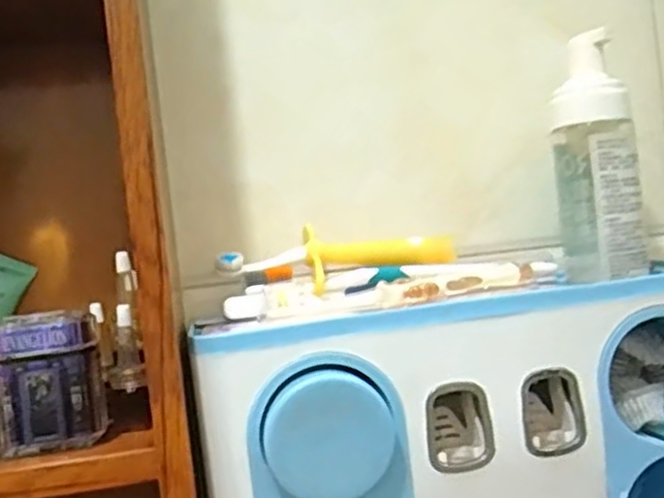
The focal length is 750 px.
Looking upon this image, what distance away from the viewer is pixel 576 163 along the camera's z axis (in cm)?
46.7

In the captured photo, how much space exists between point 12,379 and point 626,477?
0.321m

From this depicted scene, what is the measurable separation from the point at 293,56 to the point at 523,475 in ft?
0.946

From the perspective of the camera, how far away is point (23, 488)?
0.342 meters

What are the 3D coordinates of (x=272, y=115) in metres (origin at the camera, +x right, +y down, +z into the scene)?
(-0.038, -0.085, 0.478)

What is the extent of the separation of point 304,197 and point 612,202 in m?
0.184

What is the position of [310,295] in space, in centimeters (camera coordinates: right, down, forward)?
(-1.2, 2.6, 42.5)

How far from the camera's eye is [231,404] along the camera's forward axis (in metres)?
0.371

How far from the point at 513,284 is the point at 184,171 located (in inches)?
8.22

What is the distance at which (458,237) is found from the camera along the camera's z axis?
492mm

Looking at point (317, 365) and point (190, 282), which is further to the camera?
point (190, 282)

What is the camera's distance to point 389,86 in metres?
0.494

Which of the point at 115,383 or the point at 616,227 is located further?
the point at 616,227

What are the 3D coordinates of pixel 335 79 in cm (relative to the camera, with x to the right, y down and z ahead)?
(0.3, -11.0, 48.8)

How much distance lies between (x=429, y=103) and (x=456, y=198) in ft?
0.216

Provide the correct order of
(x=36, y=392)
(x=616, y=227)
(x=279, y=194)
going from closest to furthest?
(x=36, y=392)
(x=616, y=227)
(x=279, y=194)

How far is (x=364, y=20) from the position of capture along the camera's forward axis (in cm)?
49.3

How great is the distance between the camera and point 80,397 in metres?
0.371

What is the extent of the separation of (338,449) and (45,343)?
0.151 m

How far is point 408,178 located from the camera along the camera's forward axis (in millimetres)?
491

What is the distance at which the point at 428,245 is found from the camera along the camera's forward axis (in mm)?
451

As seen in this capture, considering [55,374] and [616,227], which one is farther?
[616,227]

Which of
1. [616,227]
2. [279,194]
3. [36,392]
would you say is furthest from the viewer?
[279,194]
